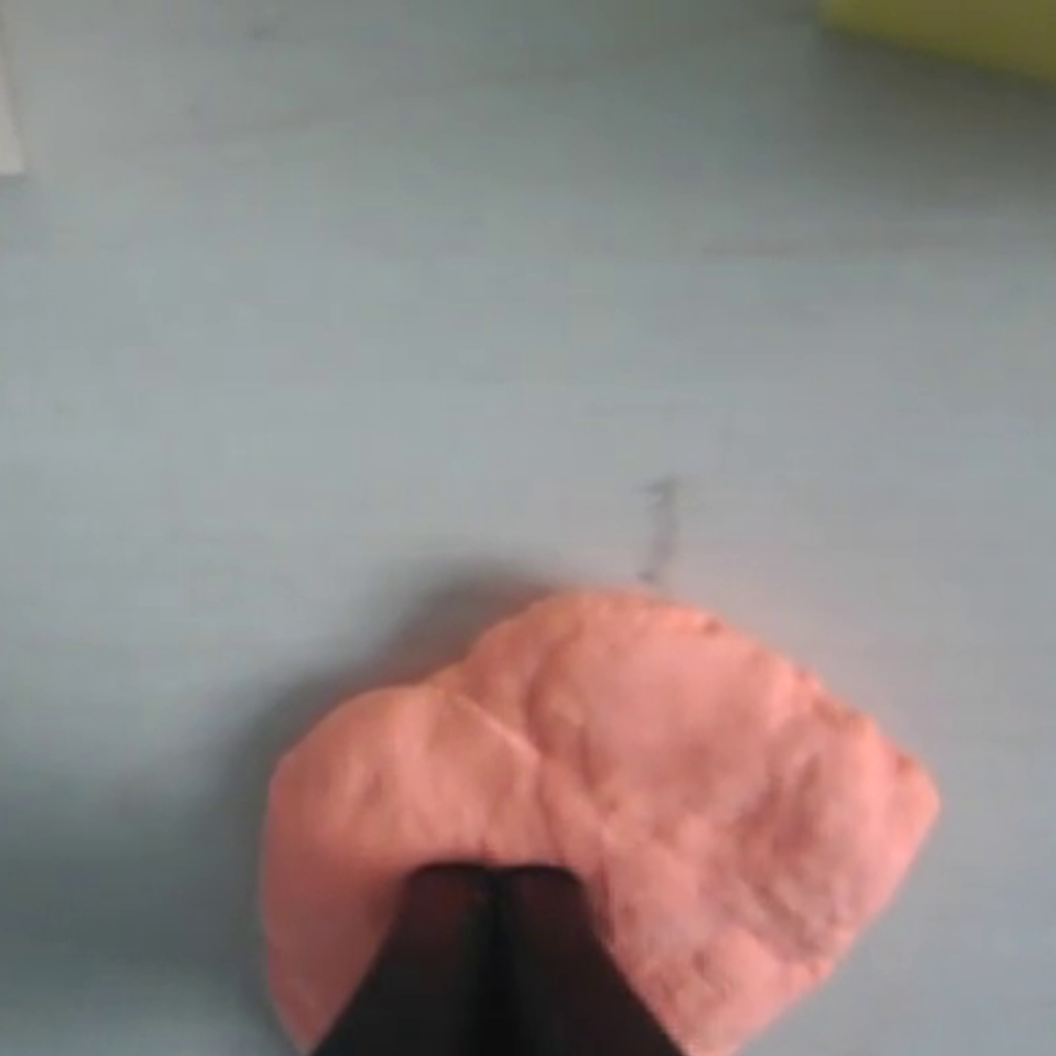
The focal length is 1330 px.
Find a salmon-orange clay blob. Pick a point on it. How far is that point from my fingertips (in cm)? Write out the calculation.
Where the fingertips would meet: pixel (498, 968), depth ≈ 12.0 cm
Salmon-orange clay blob: pixel (613, 737), depth ≈ 11.2 cm
Ahead = object depth - fingertip depth = 11.2 - 12.0 = -0.8 cm
Right of the fingertips ≈ 0.9 cm
Down from the fingertips ≈ -2.2 cm
Straight-line distance = √(ahead² + right² + down²) = √((-0.8)² + 0.9² + (-2.2)²) = 2.5 cm
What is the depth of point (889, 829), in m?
0.110
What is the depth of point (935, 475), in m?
0.110
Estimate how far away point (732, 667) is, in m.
0.109
